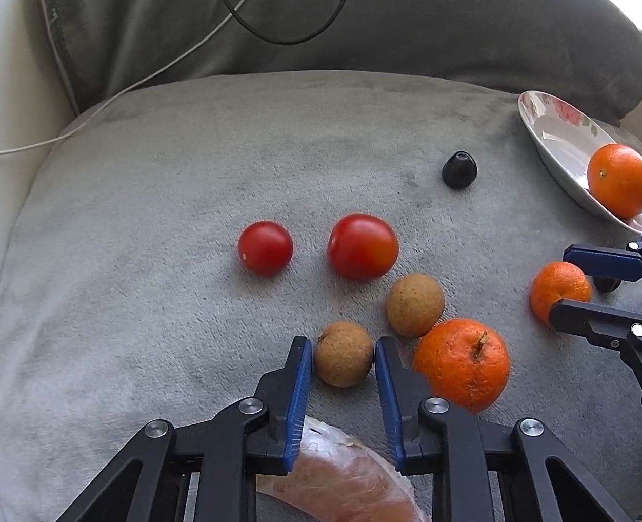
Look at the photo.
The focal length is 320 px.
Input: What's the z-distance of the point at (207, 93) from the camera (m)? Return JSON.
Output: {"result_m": 0.222}
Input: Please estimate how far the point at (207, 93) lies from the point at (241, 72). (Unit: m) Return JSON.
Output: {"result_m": 0.057}
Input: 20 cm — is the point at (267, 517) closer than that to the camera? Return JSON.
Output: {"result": true}
